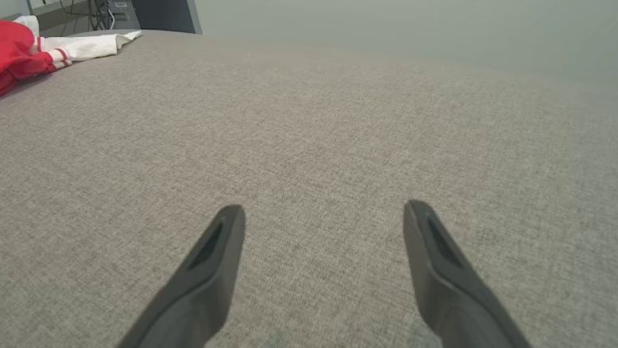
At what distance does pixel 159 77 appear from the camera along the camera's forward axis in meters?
0.332

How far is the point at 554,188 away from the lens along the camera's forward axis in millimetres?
169

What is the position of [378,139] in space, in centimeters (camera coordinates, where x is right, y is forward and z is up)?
(3.8, 21.6, 1.9)

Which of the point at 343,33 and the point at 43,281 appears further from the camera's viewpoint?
the point at 343,33

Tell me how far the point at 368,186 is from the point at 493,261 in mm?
63

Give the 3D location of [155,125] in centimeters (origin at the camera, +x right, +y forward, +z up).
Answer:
(-9.8, 25.5, 3.1)

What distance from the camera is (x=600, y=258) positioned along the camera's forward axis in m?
0.136

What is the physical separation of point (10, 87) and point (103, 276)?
28.6 centimetres

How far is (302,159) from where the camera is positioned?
206 mm

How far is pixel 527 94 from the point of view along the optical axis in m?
0.258

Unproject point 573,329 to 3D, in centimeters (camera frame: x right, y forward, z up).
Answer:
(8.0, 11.6, -4.7)

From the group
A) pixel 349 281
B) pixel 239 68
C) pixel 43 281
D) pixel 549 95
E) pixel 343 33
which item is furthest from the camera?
pixel 343 33

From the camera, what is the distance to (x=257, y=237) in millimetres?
163

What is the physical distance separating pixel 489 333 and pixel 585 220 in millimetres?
116

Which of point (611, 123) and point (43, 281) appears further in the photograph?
point (611, 123)

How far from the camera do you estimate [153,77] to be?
0.333 m

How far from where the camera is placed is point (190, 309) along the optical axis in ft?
0.244

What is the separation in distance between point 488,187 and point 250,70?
0.221 meters

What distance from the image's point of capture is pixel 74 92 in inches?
12.70

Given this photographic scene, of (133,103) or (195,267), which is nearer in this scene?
(195,267)

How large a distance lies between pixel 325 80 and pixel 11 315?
0.230 meters

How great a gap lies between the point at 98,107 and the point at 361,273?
0.242m

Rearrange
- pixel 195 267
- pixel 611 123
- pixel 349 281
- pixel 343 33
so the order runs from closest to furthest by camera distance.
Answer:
pixel 195 267 < pixel 349 281 < pixel 611 123 < pixel 343 33
